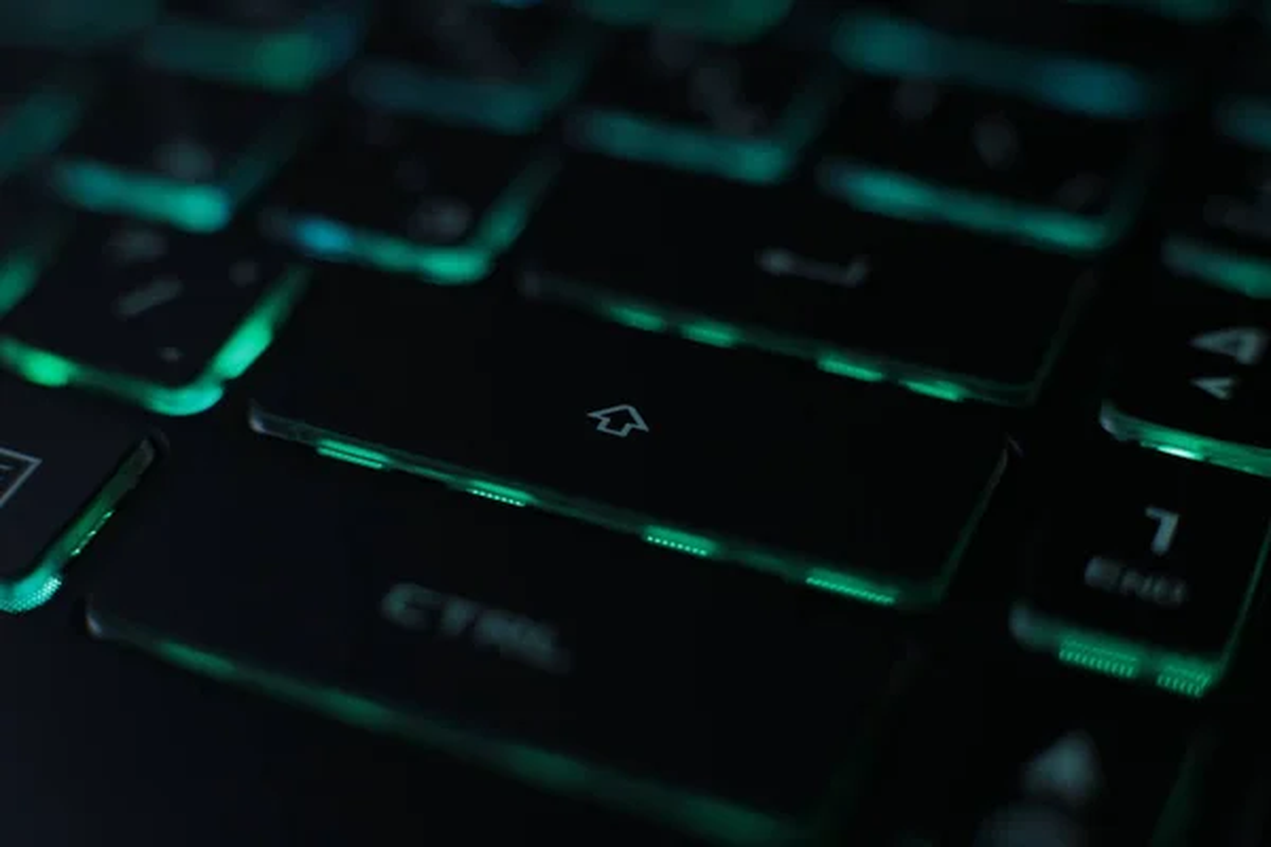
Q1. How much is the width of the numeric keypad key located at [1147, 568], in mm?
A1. 15 mm

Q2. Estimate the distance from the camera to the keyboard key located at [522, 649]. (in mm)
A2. 122 mm

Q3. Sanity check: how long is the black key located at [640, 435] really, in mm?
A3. 41 mm

